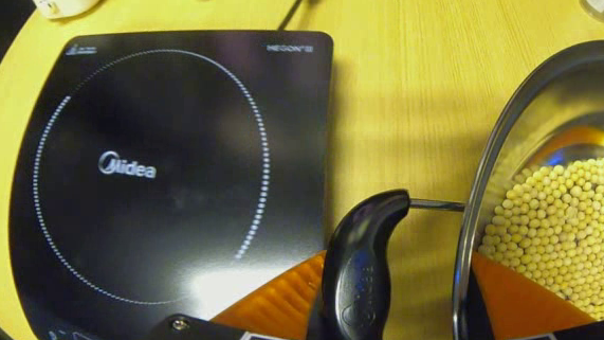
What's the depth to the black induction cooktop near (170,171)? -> 0.211 m.
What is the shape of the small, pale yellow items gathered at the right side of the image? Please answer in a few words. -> Small and round
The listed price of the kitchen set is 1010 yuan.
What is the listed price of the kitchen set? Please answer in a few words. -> 1010 yuan
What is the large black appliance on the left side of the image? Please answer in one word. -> Cooktop
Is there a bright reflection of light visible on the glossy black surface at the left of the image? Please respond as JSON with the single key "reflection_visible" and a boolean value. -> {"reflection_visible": true}
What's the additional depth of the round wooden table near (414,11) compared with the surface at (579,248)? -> 0.155 m.
